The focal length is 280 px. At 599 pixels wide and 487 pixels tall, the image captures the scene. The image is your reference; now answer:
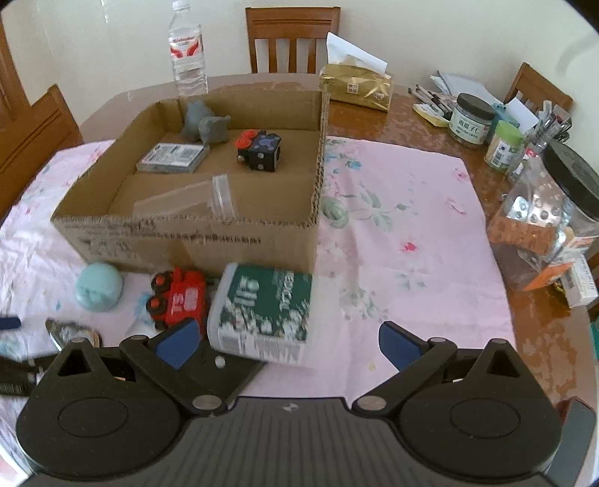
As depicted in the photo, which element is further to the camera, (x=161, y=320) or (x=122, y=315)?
(x=122, y=315)

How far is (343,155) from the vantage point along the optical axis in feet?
1.131

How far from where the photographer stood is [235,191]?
0.283 meters

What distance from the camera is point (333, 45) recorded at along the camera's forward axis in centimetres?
38.3

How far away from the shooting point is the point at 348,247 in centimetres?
26.1

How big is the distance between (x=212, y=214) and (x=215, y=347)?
0.330 feet

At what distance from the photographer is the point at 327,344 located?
210 millimetres

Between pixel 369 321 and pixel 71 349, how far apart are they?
206 mm

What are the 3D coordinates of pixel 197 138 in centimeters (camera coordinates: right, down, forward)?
(-12.7, -16.2, 34.3)

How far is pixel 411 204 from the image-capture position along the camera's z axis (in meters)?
0.295

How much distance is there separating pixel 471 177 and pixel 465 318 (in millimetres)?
234

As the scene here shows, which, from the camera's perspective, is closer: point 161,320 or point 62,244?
point 161,320

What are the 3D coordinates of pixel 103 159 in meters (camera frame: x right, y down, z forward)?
(-0.218, -0.115, 0.258)

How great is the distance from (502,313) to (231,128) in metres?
0.413

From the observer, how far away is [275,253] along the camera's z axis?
0.197 m

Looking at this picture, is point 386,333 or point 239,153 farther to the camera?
point 239,153

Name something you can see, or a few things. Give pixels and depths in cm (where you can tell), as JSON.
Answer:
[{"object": "black cube", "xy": [262, 150], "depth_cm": 28.4}, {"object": "open cardboard box", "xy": [195, 240], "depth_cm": 19.5}, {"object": "black slab", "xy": [225, 371], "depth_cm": 19.0}, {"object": "green-labelled container", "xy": [262, 307], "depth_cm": 17.5}, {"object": "large black-lidded jar", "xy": [543, 221]}, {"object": "water bottle", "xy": [187, 56]}]

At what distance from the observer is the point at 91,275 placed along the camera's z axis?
8.79 inches
